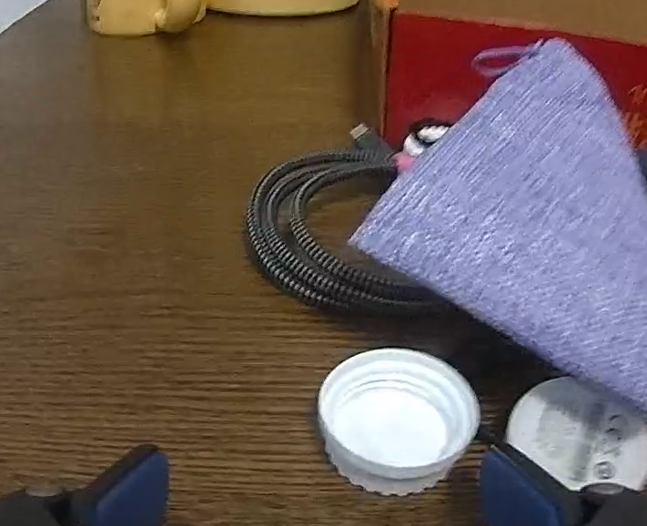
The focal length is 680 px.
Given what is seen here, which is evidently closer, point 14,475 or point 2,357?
point 14,475

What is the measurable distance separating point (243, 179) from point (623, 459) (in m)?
0.202

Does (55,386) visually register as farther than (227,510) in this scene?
Yes

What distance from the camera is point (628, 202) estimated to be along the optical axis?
19.5 cm

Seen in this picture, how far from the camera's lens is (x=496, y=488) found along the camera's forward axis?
131mm

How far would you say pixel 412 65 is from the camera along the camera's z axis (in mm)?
300

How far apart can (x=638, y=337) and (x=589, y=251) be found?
1.11 inches

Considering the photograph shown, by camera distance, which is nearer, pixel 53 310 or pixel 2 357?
pixel 2 357

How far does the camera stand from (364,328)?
0.729ft

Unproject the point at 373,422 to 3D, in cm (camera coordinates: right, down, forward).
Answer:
(1.3, 4.0, 16.9)

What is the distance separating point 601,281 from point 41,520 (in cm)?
14.1

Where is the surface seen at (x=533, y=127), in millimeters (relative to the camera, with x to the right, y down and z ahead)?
(67, -44, 208)

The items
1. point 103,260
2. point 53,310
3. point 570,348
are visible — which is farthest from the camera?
point 103,260

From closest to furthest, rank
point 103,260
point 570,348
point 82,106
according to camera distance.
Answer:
point 570,348 < point 103,260 < point 82,106

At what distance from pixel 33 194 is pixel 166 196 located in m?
0.064

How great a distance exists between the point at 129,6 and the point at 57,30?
8.0 cm

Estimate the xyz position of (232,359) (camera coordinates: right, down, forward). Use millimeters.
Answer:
(-28, 30, 209)

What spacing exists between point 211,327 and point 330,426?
0.069 metres

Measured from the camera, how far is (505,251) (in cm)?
17.4

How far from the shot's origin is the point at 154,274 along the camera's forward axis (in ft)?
0.797

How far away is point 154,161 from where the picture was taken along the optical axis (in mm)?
314

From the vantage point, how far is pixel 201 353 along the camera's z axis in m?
0.211

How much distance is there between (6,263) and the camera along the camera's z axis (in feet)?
0.805
